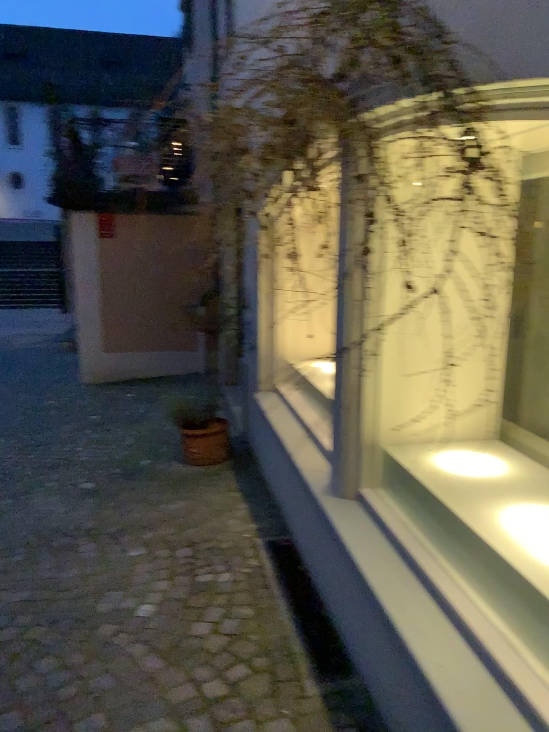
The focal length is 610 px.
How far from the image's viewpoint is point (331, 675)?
2.01 meters

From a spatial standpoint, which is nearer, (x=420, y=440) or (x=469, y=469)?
(x=469, y=469)

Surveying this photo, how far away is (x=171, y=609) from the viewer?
2453 millimetres

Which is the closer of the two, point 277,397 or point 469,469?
point 469,469

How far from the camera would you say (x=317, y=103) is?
5.26 ft

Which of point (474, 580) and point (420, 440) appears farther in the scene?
point (420, 440)

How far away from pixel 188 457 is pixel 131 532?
1.08 meters

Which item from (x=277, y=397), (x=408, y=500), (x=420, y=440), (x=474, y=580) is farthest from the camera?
(x=277, y=397)

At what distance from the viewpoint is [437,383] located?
2314 mm

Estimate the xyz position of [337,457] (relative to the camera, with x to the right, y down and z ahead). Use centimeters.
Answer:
(24, 38, 231)

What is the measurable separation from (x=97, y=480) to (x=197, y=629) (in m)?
2.08

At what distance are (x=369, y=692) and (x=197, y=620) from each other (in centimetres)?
77

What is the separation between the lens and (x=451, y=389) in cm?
234

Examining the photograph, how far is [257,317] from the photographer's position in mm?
3830

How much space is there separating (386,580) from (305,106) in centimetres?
135

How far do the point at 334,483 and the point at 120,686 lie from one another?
1017 millimetres

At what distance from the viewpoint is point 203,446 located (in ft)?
14.0

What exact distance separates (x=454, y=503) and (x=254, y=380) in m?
2.32

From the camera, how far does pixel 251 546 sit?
299 cm

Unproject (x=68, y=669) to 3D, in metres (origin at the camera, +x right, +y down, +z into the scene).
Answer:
(-0.72, 1.09, 2.13)

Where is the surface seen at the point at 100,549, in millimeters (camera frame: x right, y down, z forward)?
(-877, 967, 3072)

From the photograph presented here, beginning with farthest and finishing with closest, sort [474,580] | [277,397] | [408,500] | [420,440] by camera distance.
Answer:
[277,397], [420,440], [408,500], [474,580]

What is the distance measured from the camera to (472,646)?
1413mm
